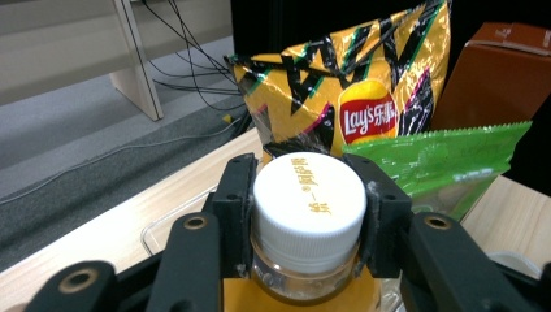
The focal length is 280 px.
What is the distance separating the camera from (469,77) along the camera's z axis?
0.17 m

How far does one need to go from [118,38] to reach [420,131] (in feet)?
4.41

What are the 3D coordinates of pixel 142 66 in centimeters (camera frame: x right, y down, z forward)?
(-62.0, -41.8, 130.9)

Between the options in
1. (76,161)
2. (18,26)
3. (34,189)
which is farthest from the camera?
(76,161)

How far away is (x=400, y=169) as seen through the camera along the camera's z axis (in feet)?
0.50

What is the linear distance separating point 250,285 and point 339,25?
1.14 m

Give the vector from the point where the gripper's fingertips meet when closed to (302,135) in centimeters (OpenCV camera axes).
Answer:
(0.7, -2.0, 6.4)

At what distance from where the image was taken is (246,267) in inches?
3.14

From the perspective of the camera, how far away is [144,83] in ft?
4.50

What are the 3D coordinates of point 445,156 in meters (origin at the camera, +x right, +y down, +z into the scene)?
(0.095, 0.000, 0.158)

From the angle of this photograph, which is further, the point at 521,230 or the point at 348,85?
the point at 521,230

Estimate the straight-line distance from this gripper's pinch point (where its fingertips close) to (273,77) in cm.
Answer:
7.3

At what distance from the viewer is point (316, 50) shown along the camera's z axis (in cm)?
20.5

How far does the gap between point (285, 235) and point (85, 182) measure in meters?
1.40

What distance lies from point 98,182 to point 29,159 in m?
0.40

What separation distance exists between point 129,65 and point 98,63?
12.9cm

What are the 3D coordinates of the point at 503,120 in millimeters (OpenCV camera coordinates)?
(142, -23, 174)

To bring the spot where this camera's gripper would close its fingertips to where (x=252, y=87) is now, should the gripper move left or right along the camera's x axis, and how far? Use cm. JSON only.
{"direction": "left", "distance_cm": 2.3}

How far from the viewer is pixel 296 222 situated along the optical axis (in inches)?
2.75

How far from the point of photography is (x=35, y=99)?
1.67 metres

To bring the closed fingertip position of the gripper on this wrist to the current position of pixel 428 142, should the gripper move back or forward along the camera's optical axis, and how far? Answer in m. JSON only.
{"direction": "forward", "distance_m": 0.040}

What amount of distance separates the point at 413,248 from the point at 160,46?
147.8cm

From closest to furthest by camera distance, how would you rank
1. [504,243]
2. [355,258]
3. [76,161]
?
[355,258] → [504,243] → [76,161]

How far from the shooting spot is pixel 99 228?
0.29 metres

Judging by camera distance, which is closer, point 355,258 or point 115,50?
point 355,258

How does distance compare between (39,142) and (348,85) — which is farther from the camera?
(39,142)

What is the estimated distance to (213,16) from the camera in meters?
1.41
